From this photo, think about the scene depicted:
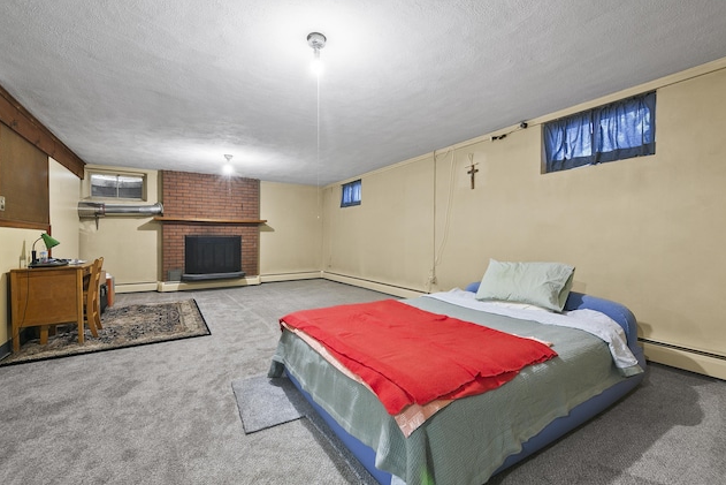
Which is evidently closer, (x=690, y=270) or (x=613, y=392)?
(x=613, y=392)

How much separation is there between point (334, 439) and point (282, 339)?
35.3 inches

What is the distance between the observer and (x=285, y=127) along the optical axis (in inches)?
149

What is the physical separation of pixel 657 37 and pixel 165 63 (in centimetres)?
353

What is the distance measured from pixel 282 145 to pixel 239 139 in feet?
1.93

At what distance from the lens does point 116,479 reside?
140 centimetres

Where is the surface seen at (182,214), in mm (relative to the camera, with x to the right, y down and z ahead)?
(-3732, -573, 6338)

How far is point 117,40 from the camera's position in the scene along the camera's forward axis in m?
2.10

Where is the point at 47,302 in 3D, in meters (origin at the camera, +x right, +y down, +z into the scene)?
(-3.05, 0.58, 2.97)

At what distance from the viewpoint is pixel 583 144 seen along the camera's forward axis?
126 inches

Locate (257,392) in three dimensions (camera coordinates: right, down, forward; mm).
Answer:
(-756, 1068, 2191)

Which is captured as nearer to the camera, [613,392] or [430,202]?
[613,392]

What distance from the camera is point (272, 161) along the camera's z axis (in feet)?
18.0

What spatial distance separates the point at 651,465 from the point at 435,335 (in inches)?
45.4

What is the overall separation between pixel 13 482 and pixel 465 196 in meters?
4.60

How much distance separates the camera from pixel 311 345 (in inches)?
77.0

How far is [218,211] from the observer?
22.0 ft

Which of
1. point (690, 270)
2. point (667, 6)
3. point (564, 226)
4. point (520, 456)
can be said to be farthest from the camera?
point (564, 226)

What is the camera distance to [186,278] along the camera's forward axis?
6.14 meters

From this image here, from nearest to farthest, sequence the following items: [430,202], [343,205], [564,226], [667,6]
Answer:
[667,6], [564,226], [430,202], [343,205]

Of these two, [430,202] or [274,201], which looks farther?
[274,201]

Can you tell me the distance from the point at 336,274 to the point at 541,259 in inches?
193

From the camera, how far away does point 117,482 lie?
1385 millimetres
